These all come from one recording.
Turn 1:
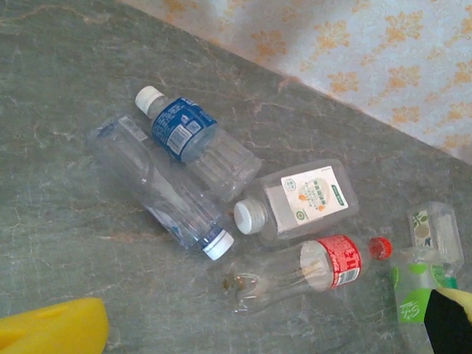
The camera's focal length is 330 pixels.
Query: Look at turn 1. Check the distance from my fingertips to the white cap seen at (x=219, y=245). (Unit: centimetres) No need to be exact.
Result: 25
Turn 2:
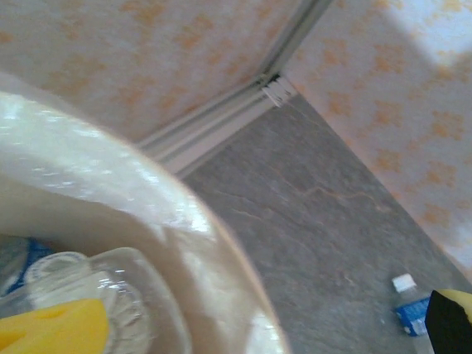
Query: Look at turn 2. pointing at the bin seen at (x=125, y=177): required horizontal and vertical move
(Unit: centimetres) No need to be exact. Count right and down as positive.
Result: [-6, -2]
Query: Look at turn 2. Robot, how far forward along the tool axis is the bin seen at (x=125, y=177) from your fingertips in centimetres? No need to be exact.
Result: 6
